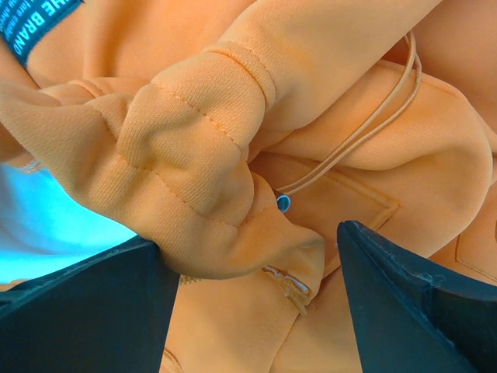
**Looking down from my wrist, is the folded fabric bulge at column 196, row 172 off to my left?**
Yes

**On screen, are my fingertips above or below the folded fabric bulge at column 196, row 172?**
Below

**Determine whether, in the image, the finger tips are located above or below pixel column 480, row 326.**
Above

